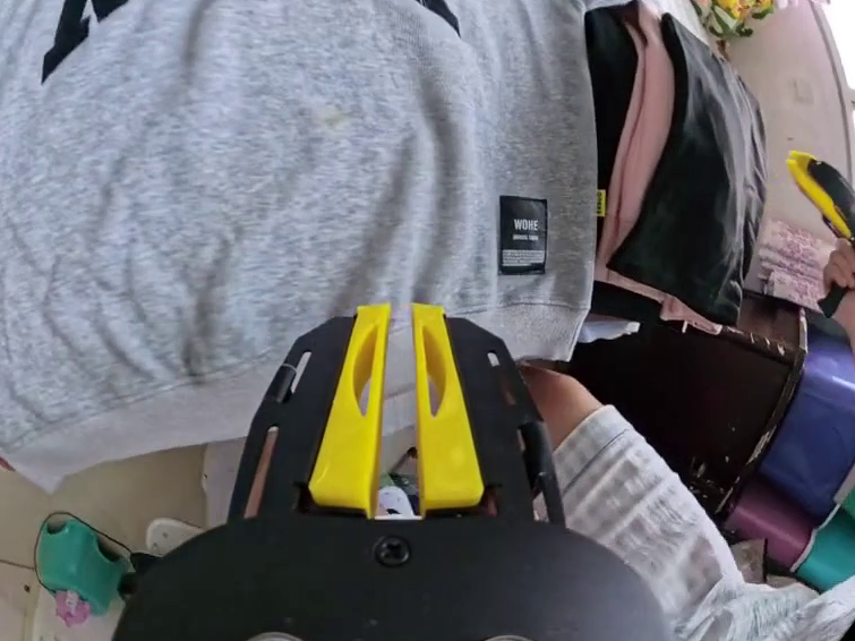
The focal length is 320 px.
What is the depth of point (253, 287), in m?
0.188
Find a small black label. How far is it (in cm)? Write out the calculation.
Position in the image: (523, 224)
Opposite edges: (523, 198), (523, 273)
Size in the image = 273 - 198 = 75 px
True size ≈ 7.2 cm
Distance from the camera = focal length · true size / size in the image = 320 · 7.2 / 75 = 30.7 cm
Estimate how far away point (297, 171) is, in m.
0.184
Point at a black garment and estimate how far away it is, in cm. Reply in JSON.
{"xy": [610, 51], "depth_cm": 23.0}
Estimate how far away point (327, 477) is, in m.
0.063
